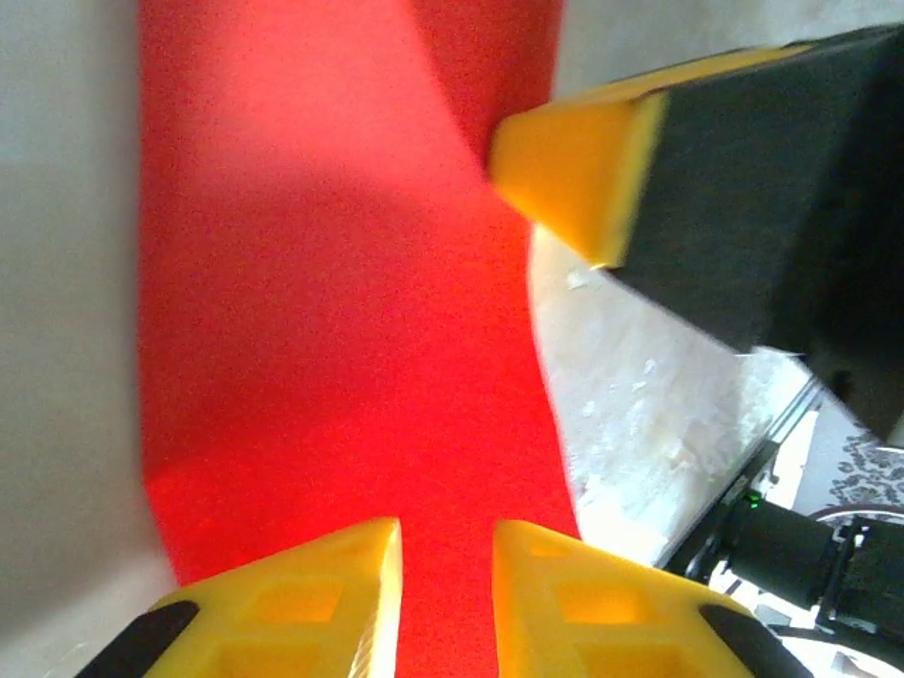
In the end effector's frame, what's the up/down move from the current aim to the curved red paper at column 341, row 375 (centimetres)? Tell me briefly.
=> 1.6 cm up relative to the gripper axis.
If the hand keeps moving straight where it points, how far until the fingertips are level with the curved red paper (centimetres)? Tell me briefly.
=> Roughly 3.0 cm ahead of the tips.
How far should you strafe to line up with the curved red paper (centimetres)? Tell me briefly.
=> My estimate is 2.2 cm to the left.
